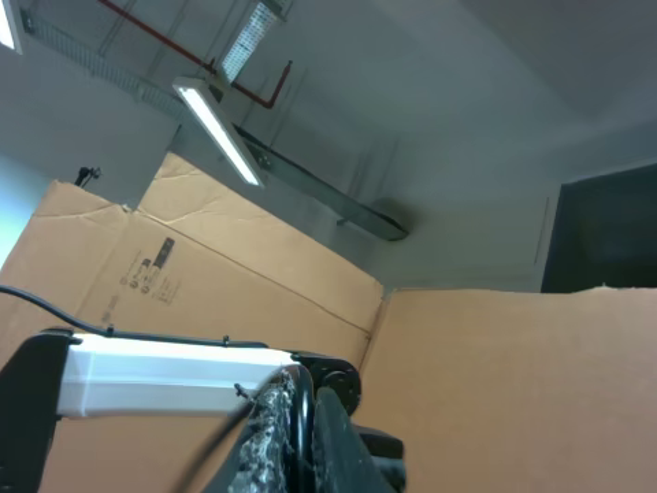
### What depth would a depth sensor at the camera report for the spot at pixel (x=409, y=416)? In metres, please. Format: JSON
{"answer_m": 0.87}

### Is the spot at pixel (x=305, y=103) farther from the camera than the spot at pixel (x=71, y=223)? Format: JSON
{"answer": true}

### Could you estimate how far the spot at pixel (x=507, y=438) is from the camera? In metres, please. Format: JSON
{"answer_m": 0.67}

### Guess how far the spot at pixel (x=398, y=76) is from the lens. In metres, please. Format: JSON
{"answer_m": 2.66}

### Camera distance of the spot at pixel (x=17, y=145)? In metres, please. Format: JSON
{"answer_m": 3.41}

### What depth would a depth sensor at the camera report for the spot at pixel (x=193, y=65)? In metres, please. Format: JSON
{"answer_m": 3.77}

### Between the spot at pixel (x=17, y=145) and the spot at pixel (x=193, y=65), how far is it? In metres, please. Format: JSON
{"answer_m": 1.56}

